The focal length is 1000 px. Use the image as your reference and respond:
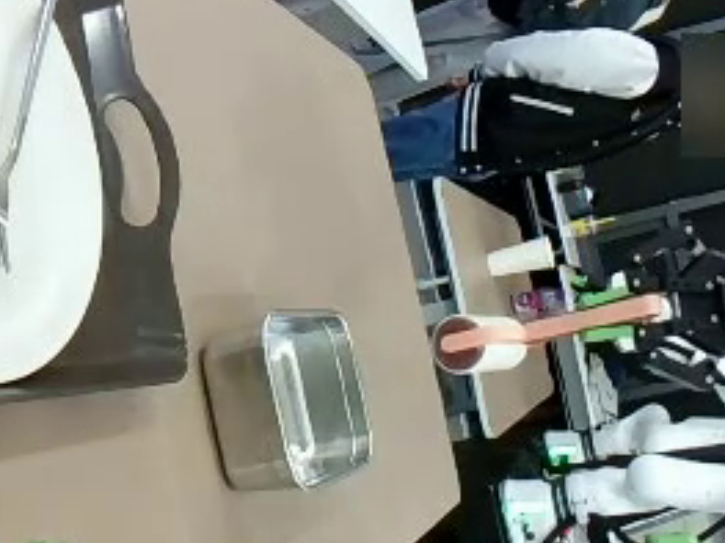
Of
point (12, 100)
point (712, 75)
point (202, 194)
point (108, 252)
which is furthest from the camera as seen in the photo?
point (712, 75)

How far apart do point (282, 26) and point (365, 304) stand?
310 mm

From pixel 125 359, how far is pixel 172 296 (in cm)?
5.7

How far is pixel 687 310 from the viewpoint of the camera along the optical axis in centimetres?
74.0

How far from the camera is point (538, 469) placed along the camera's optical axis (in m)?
2.414

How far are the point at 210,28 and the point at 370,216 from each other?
396 mm

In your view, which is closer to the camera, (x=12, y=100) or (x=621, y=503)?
(x=12, y=100)

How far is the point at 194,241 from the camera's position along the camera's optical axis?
2.336 ft

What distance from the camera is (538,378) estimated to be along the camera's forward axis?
289.7 centimetres

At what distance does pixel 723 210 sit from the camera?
4646 millimetres

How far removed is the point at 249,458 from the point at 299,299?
248 mm

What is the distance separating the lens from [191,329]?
68.0 centimetres

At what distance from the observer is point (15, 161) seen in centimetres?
48.9

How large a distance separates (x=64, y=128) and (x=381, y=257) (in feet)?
2.230

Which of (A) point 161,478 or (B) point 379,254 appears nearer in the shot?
(A) point 161,478

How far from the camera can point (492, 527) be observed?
2.084 m

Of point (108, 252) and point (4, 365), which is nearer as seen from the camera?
point (4, 365)

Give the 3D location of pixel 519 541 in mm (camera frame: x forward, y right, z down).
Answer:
(2178, 354, 606)

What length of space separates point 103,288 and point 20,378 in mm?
112

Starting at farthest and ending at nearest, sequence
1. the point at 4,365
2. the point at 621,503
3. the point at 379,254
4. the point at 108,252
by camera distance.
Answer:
1. the point at 621,503
2. the point at 379,254
3. the point at 108,252
4. the point at 4,365

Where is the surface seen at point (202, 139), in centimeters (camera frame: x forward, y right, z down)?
(76.7, -12.4, -10.3)

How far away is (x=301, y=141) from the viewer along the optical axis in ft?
3.281

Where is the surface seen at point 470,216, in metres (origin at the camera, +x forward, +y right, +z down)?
(2.461, 0.266, -0.136)
